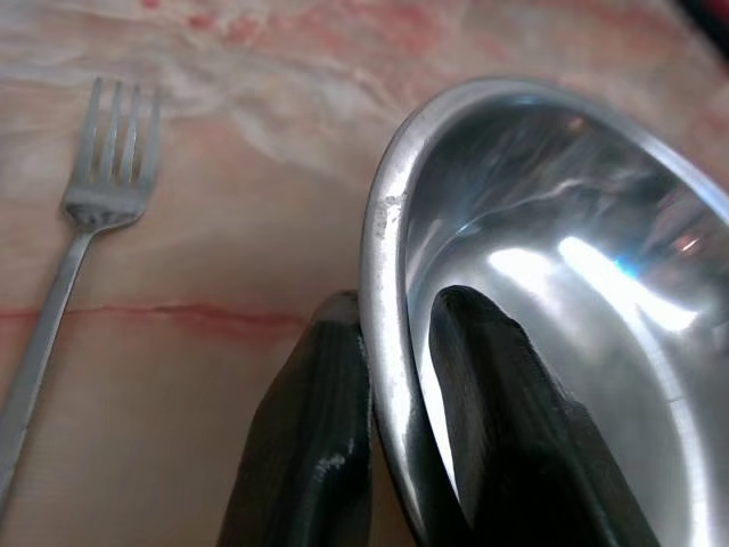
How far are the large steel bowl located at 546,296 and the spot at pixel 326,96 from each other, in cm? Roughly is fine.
12 cm
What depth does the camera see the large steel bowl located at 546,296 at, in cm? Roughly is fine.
17 cm
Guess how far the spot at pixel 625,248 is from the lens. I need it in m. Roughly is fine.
0.17 m
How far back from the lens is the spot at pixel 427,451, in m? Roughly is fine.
0.07 m
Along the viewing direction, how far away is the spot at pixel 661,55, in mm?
360 mm
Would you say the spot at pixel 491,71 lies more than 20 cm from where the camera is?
yes
